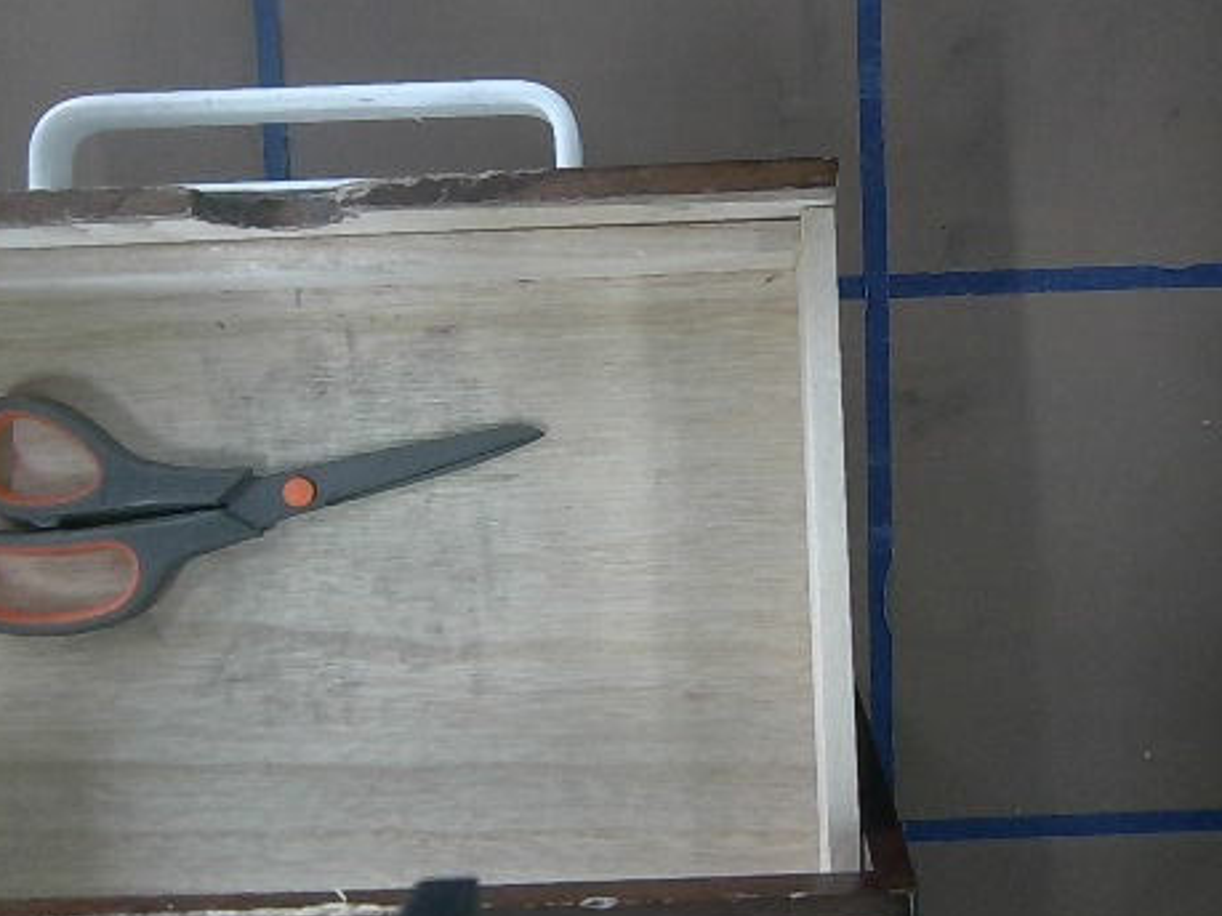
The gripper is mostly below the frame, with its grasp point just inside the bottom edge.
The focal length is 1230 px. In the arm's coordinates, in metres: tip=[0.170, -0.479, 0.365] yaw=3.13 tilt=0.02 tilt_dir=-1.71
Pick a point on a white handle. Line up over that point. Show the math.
White handle: pixel (491, 97)
Spot straight below the gripper: (796, 566)
Error right in the image ~ -0.092 m
Error up in the image ~ 0.150 m
Image right, in the arm's axes = (cos(yaw), sin(yaw)) = (cos(3.13), sin(3.13)) = (-1.000, 0.012)
Image up, in the arm's axes = (-sin(yaw), cos(yaw)) = (-0.012, -1.000)
Move = error right * image right + error up * image up = -0.092 * (-1.000, 0.012) + 0.150 * (-0.012, -1.000) = (0.090, -0.151) m
Target = tip + move = (0.170, -0.479) + (0.090, -0.151) = (0.260, -0.630) m
Distance to move = sqrt(0.090**2 + (-0.151)**2) = 0.176 m
Lined up before moving (within 0.02 m)? 0.176 >= 0.02, so no
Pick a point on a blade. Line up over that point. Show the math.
Blade: pixel (264, 501)
Spot straight below the gripper: (796, 566)
Error right in the image ~ -0.174 m
Error up in the image ~ 0.024 m
Image right, in the arm's axes = (cos(yaw), sin(yaw)) = (cos(3.13), sin(3.13)) = (-1.000, 0.012)
Image up, in the arm's axes = (-sin(yaw), cos(yaw)) = (-0.012, -1.000)
Move = error right * image right + error up * image up = -0.174 * (-1.000, 0.012) + 0.024 * (-0.012, -1.000) = (0.174, -0.026) m
Target = tip + move = (0.170, -0.479) + (0.174, -0.026) = (0.344, -0.505) m
Distance to move = sqrt(0.174**2 + (-0.026)**2) = 0.176 m
Lined up before moving (within 0.02 m)? 0.176 >= 0.02, so no
